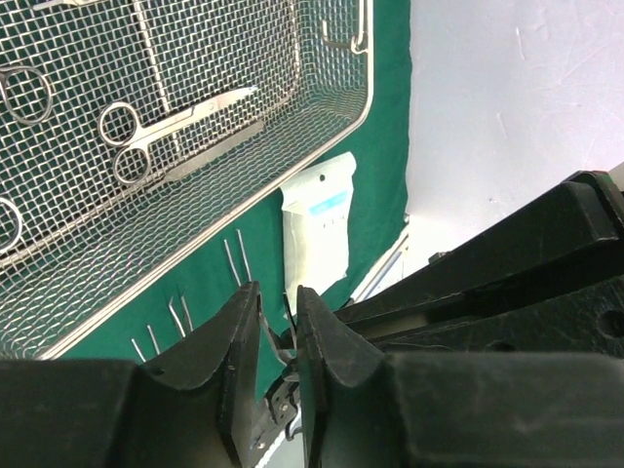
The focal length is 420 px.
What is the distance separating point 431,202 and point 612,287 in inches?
24.30

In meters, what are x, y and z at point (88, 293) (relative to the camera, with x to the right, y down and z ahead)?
(-0.119, 0.032, 0.215)

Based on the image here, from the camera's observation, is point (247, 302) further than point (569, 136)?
No

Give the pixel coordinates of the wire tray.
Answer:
(161, 275)

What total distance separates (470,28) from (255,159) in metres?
0.384

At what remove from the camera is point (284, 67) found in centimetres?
36.6

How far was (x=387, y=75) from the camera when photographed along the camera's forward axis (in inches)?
21.44

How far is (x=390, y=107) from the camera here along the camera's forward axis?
1.895ft

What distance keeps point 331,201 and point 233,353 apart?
1.177 feet

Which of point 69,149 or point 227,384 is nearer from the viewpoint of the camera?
point 227,384

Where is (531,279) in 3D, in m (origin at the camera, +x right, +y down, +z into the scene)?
(0.076, 0.016, 0.151)

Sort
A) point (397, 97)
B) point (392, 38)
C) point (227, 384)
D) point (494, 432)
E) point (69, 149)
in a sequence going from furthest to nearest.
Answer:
point (397, 97)
point (392, 38)
point (69, 149)
point (227, 384)
point (494, 432)

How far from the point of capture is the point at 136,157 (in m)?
0.269

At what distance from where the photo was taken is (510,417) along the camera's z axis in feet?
0.104

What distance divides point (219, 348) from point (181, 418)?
35mm

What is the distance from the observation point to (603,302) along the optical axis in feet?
0.418

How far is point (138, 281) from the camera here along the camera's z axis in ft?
0.723

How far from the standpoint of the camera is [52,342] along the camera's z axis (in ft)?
0.619
